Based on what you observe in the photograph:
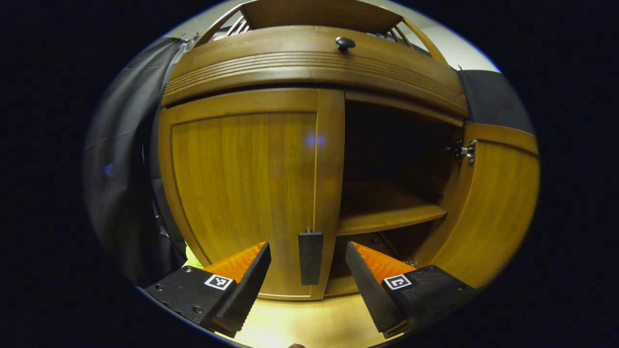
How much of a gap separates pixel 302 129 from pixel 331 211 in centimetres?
11.6

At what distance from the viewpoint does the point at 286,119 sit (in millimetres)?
146

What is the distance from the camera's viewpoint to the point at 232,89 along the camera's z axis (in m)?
0.130

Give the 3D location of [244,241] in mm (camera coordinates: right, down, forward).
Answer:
(-100, 115, 206)

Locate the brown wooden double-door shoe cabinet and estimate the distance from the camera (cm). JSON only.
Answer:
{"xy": [309, 62], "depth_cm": 12.0}

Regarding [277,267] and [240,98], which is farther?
[277,267]

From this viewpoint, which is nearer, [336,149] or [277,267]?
[336,149]

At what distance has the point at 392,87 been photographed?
0.417 ft

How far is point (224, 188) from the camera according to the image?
0.175m

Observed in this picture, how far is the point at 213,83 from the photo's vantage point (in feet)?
0.403

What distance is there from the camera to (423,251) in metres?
0.286

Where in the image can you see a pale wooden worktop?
[309, 324]

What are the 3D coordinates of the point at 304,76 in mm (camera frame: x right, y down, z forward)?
(-4, -114, 126)

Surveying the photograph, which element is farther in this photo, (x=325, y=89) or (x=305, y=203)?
(x=305, y=203)

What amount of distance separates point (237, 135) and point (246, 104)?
1.59 inches

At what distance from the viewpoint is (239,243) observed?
0.207 m

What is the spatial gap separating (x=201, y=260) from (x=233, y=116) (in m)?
0.311

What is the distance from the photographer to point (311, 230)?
19.9 centimetres
